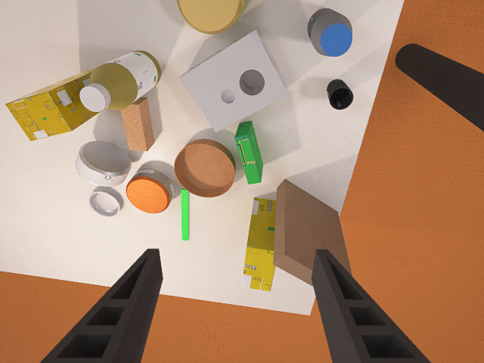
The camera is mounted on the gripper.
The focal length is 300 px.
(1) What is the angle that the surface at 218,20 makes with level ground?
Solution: ~0 degrees
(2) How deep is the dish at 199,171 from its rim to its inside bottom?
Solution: ~22 millimeters
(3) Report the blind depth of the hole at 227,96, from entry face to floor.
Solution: ~8 millimeters
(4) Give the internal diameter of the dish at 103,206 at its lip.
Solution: ~59 millimeters
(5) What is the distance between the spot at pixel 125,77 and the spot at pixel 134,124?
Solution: ~120 millimeters
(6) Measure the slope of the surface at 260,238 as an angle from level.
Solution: ~90 degrees
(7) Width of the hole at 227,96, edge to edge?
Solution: ~20 millimeters
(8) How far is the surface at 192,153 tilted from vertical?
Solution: ~90 degrees
